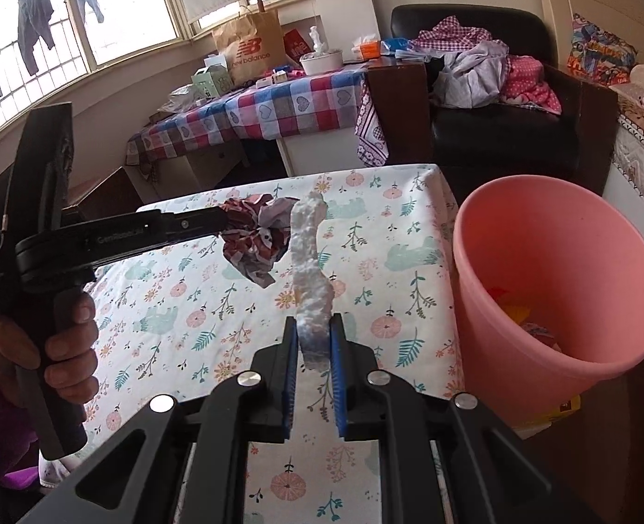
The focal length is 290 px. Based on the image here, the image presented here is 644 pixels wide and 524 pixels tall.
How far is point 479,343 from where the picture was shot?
19.2cm

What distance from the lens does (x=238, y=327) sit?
0.247m

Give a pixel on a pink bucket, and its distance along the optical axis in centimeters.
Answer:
(557, 279), 27.1 centimeters

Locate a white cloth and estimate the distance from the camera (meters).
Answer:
(404, 233), 0.279 meters

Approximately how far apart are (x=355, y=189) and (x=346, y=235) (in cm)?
8.2

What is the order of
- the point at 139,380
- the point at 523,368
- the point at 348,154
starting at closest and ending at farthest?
the point at 523,368 < the point at 139,380 < the point at 348,154

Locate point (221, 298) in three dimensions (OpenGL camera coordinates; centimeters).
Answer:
(-10.2, -3.7, -27.8)

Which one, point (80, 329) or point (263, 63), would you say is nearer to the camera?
point (80, 329)

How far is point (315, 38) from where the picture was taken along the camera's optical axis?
92.6cm

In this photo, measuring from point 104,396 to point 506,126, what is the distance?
3.671ft

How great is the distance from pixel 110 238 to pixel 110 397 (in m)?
0.210

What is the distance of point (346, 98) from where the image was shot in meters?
0.847

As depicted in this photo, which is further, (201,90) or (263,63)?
(201,90)

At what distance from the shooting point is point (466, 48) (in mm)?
834

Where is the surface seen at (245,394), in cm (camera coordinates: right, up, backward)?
(-2.1, -3.7, -7.2)

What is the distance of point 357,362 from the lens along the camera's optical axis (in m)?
0.090

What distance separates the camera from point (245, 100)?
931 mm

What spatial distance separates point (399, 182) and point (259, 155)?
1.542 meters

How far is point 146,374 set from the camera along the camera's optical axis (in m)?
0.223
